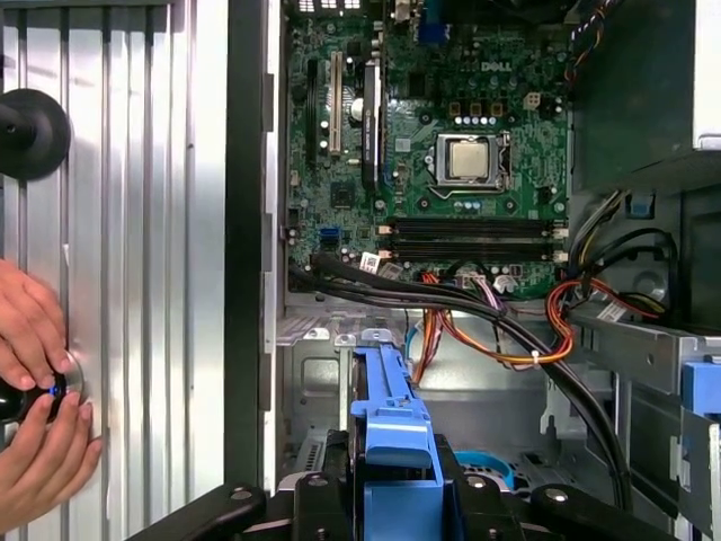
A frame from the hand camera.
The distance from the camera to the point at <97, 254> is 41.4 cm.
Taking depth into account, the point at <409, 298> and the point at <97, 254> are 29.9 cm apart.
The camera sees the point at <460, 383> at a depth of 40.6 cm.
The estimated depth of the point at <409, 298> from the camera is 32.0 cm.
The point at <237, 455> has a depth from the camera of 23.7 cm.
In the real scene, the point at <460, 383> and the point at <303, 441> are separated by 15.2 cm, point to point.
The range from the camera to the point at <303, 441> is 40.4 cm.
